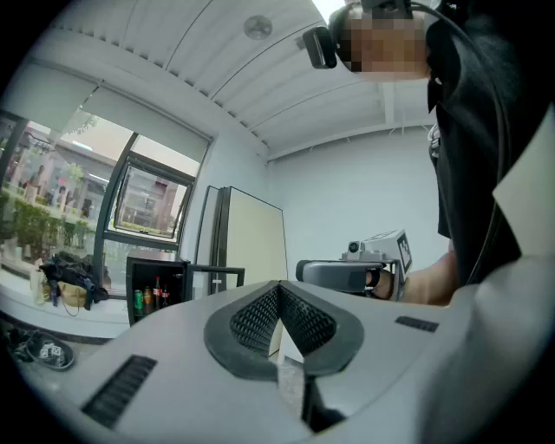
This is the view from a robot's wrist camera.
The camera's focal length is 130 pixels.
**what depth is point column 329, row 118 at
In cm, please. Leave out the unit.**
143.1

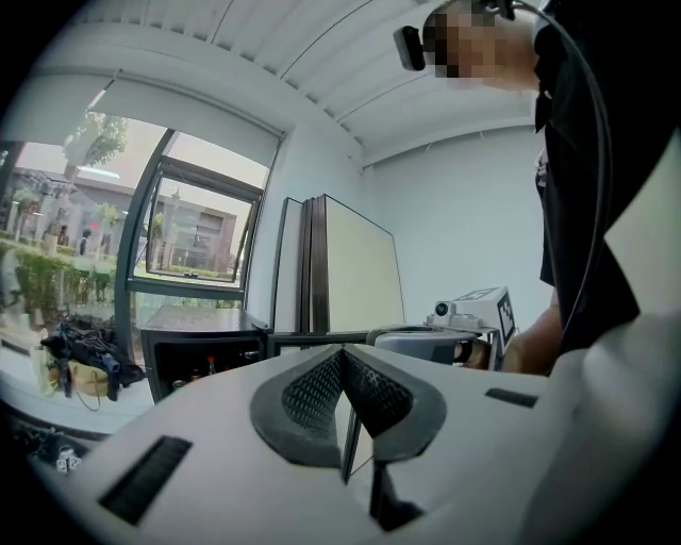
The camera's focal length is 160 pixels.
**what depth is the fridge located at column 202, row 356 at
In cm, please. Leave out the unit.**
48.5

